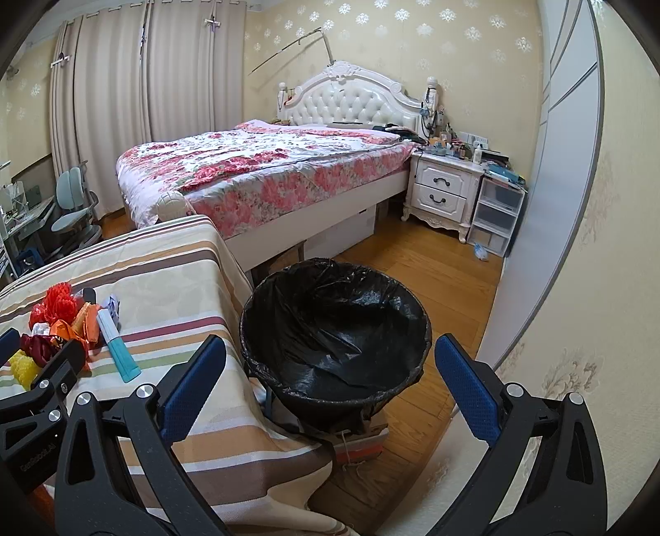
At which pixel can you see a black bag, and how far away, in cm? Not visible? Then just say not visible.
(334, 330), 45.2 cm

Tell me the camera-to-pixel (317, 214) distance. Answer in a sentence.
The distance between the lens and pixel (317, 214) is 116.2 cm.

